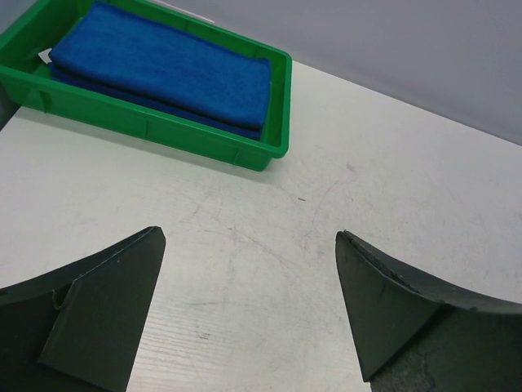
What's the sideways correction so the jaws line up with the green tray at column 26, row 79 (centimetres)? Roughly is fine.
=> It's 26 cm to the left.
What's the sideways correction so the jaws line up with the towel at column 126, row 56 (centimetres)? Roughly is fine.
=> It's 19 cm to the left.
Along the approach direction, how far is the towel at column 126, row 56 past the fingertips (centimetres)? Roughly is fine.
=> It's 36 cm.
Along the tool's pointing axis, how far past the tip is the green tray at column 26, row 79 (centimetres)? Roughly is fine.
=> 25 cm more.
